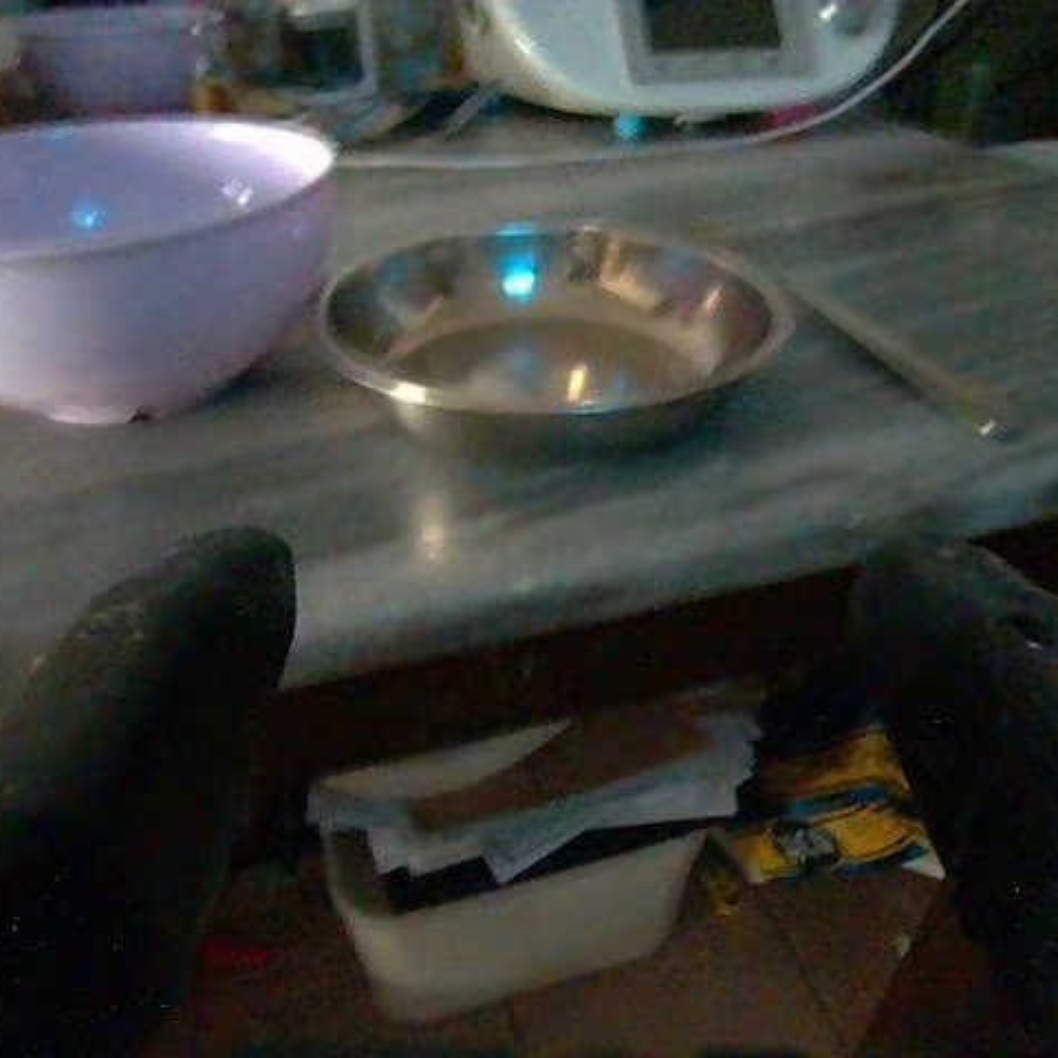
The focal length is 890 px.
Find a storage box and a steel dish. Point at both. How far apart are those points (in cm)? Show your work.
Storage box: at (514, 893), depth ≈ 71.7 cm
Steel dish: at (554, 331), depth ≈ 30.9 cm
Offset across the image ≈ 36.4 cm
Depth offset = 71.7 − 30.9 = 40.8 cm
Straight-line distance = √(offset across the image² + depth offset²) = √(36.4² + 40.8²) = 54.7 cm
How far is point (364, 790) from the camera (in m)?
0.66
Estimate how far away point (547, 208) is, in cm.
48.8
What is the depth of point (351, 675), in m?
0.21
